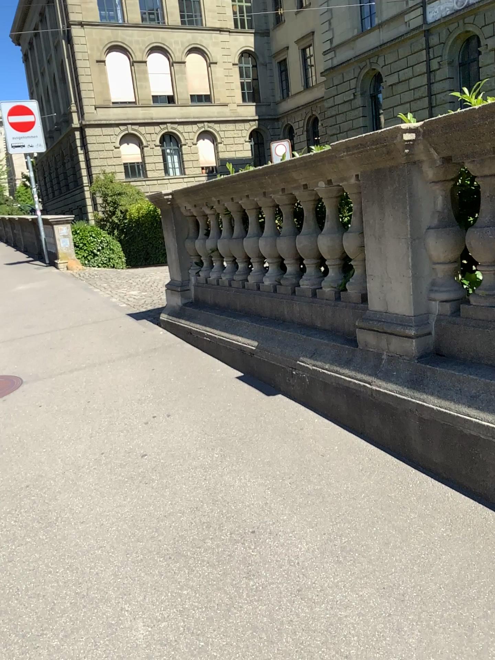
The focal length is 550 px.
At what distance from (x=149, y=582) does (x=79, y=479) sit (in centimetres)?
93

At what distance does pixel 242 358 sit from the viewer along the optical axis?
4133 mm

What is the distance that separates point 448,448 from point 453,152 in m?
1.26

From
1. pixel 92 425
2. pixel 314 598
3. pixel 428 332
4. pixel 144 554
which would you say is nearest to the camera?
pixel 314 598

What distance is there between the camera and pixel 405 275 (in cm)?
266

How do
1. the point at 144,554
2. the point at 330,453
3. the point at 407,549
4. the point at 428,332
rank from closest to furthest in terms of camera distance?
the point at 407,549 < the point at 144,554 < the point at 428,332 < the point at 330,453

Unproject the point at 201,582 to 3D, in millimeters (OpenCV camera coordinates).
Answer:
(-170, 915, 1988)

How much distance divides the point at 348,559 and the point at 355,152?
6.07 feet

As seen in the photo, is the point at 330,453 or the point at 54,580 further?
the point at 330,453

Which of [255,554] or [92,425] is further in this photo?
[92,425]

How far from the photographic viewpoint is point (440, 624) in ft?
5.57

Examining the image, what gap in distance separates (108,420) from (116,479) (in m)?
0.75

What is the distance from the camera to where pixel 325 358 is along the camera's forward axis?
10.4 feet

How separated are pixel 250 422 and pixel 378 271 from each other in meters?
1.16

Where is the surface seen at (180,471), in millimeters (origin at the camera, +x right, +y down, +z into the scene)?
(-340, 718, 2764)

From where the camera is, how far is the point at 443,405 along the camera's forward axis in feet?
7.78

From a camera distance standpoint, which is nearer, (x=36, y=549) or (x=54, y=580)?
(x=54, y=580)

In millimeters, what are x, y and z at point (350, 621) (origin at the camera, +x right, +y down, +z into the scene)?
(322, 924, 1742)

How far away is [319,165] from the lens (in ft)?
9.92

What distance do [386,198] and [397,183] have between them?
0.09 metres

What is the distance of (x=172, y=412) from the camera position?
3486 millimetres

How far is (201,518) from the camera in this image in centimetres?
237

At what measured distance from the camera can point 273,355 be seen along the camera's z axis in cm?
366
